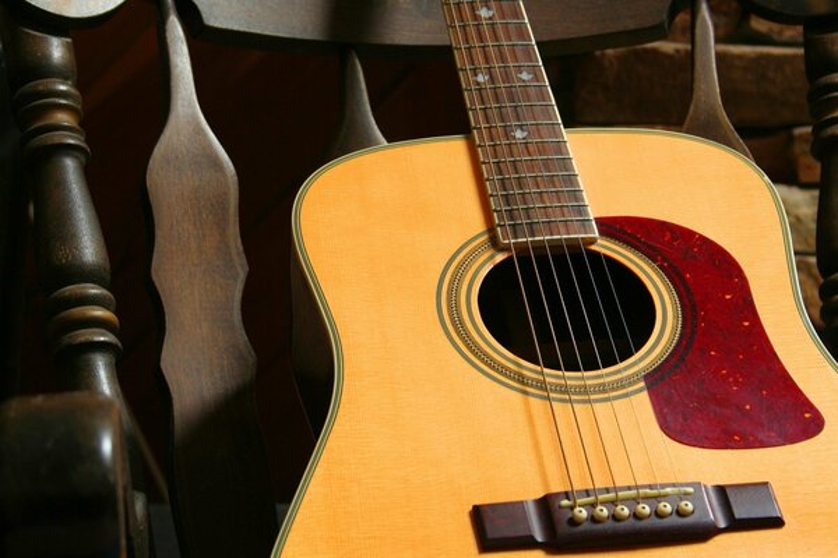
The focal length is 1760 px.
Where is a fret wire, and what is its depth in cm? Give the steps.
Position in the image: (538, 191)
Opposite edges: (489, 193), (583, 190)
Apparent size = √((583 − 489)² + (193 − 190)²) = 94 px
Actual size ≈ 5.5 cm
Depth = focal length × actual size ÷ apparent size = 1760 × 5.5 ÷ 94 = 103.0 cm
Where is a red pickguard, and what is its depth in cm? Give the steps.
Position in the image: (715, 349)
Opposite edges: (654, 221), (763, 447)
Apparent size = √((763 − 654)² + (447 − 221)²) = 251 px
Actual size ≈ 13.3 cm
Depth = focal length × actual size ÷ apparent size = 1760 × 13.3 ÷ 251 = 93.3 cm
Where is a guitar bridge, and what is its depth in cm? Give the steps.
Position in the image: (626, 516)
Opposite edges: (475, 525), (777, 505)
Apparent size = √((777 − 475)² + (525 − 505)²) = 303 px
Actual size ≈ 14.5 cm
Depth = focal length × actual size ÷ apparent size = 1760 × 14.5 ÷ 303 = 84.2 cm
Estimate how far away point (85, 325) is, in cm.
95.3
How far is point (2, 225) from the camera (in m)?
1.083
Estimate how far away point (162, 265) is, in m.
1.017
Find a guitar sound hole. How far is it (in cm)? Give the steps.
Position in the image: (573, 313)
Opposite edges: (478, 299), (654, 320)
Apparent size = √((654 − 478)² + (320 − 299)²) = 177 px
Actual size ≈ 10.4 cm
Depth = focal length × actual size ÷ apparent size = 1760 × 10.4 ÷ 177 = 103.4 cm
